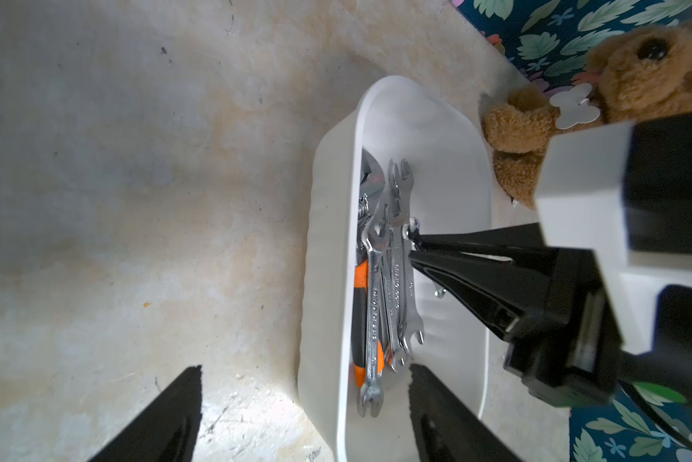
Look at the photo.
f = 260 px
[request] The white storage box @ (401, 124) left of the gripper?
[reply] No.
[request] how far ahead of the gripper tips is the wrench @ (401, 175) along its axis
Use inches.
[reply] 7.2 in.
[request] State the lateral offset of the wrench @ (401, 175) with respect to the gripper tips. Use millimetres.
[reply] Right: 84 mm.
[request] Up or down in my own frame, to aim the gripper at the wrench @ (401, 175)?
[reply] Up.
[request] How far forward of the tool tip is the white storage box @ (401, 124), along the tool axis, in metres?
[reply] 0.155 m.
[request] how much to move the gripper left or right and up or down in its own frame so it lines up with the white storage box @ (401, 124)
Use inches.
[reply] Right: 2.7 in / up: 2.6 in.
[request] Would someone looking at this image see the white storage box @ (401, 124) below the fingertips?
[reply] No.
